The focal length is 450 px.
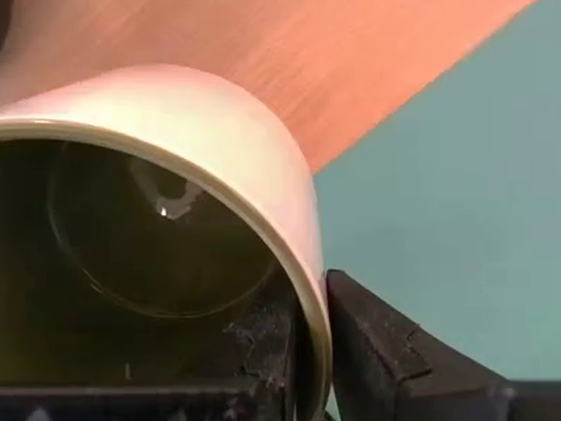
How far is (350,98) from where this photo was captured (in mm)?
165

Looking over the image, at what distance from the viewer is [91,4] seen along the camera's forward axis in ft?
0.53

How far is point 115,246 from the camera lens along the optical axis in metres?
0.15

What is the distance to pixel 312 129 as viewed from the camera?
0.552 feet

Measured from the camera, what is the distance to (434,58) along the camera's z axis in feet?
0.53

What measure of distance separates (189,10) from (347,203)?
7.44 inches

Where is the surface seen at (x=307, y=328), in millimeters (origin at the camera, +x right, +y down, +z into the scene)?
(5, 21, 80)

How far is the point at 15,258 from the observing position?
0.408 feet

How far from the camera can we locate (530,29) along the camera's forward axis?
284 mm

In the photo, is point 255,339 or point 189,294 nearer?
point 255,339

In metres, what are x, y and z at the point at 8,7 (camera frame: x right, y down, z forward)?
(-0.100, -0.075, 0.159)

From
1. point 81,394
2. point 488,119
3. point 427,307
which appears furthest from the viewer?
point 427,307

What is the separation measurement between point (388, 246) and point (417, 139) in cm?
7.8

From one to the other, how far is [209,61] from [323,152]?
5.4 cm

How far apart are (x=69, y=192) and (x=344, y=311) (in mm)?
101

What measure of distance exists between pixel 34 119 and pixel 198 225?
8.6 cm

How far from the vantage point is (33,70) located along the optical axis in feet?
0.55

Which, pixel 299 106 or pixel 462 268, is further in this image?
pixel 462 268

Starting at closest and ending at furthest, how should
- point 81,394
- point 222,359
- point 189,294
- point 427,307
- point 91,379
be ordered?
point 81,394 → point 222,359 → point 91,379 → point 189,294 → point 427,307

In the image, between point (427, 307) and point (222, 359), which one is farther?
point (427, 307)

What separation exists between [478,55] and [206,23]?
204mm

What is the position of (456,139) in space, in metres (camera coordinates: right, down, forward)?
(0.118, -0.048, 0.303)

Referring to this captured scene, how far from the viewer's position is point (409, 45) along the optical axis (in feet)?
0.52
